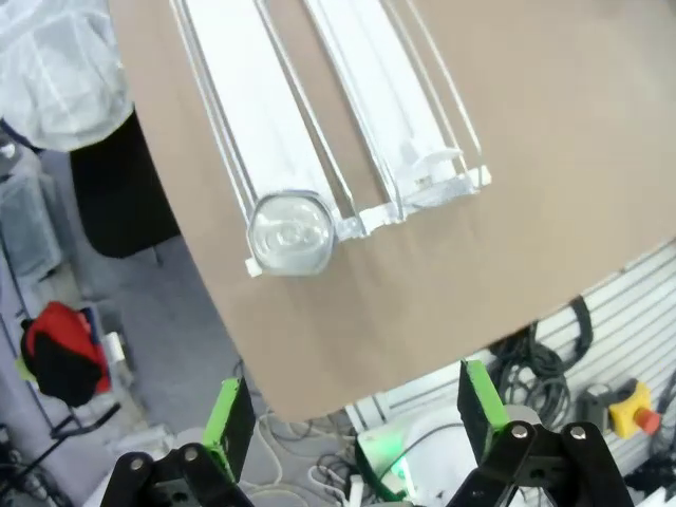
The Pocari Sweat can at pixel (x=292, y=232) sits 0.213 m from the camera.
The dispenser at pixel (x=391, y=115) has a depth from the camera of 0.333 m.
The dispenser at pixel (x=391, y=115) and the Pocari Sweat can at pixel (x=292, y=232) sit about 0.187 m from each other.
Depth-wise, of pixel (x=346, y=379) and pixel (x=290, y=76), the nearer is pixel (x=290, y=76).
